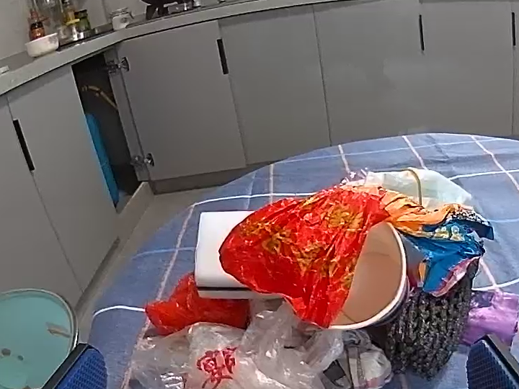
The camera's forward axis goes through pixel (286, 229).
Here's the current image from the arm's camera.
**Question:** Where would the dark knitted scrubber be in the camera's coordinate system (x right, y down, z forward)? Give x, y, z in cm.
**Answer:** (7.6, 6.5, 22.7)

